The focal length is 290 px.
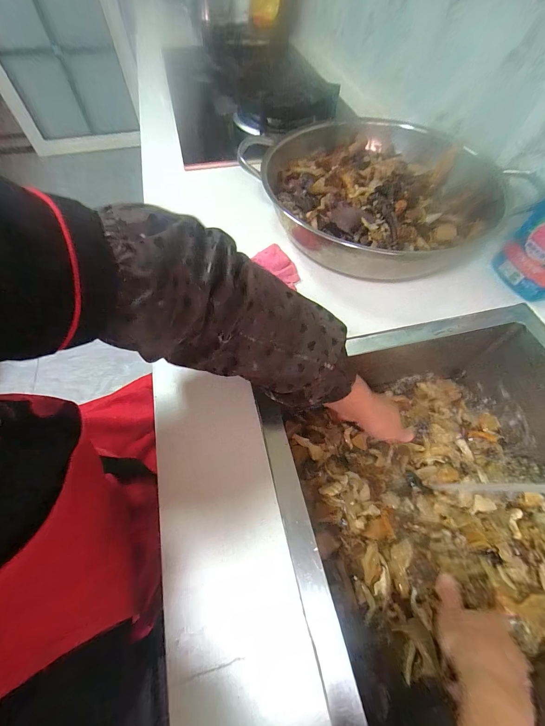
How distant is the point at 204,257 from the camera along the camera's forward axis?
0.668 feet

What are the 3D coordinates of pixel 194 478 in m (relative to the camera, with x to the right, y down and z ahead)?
(-0.079, 0.116, 0.289)

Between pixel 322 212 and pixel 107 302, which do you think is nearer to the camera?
pixel 107 302

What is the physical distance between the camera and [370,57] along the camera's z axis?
0.781m

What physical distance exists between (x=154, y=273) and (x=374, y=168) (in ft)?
1.433

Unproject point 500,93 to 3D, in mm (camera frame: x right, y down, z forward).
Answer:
(363, -429, 457)

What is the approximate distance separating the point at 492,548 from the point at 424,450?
0.461 ft

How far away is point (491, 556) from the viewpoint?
1.245ft

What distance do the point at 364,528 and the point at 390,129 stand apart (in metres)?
0.635

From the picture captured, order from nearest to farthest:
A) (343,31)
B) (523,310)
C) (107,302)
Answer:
(107,302) → (523,310) → (343,31)

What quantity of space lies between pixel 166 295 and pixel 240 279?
0.057m

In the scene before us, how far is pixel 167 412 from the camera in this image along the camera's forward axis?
322 mm

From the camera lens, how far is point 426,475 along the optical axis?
0.439 m

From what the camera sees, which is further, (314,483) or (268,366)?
(314,483)

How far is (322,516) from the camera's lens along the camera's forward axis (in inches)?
15.21

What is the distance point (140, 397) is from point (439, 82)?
899mm

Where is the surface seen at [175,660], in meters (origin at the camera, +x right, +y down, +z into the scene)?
(-0.074, 0.226, 0.218)

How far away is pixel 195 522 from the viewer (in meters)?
0.268

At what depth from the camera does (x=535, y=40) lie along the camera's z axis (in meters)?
0.402

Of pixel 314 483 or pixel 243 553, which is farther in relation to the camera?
pixel 314 483

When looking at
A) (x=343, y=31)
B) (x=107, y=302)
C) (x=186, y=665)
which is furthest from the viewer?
(x=343, y=31)

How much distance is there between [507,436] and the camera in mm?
439

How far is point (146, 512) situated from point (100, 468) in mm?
191
